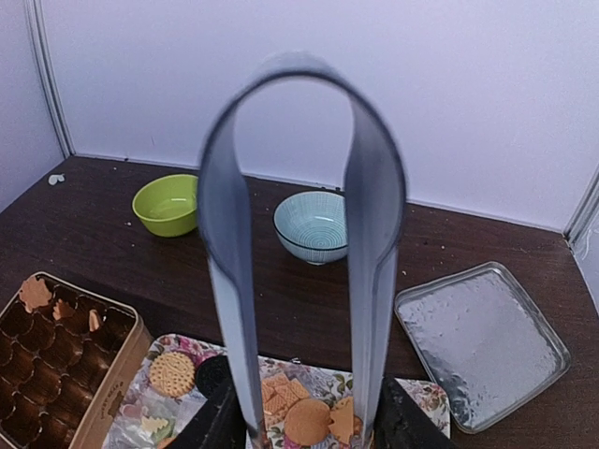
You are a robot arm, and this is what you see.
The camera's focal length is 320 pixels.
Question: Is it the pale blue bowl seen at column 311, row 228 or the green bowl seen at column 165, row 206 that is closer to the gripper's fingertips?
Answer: The pale blue bowl

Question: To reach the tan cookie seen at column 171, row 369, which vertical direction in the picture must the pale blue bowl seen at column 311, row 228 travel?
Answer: Down

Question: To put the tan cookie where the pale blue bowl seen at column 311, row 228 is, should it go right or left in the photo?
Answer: Right

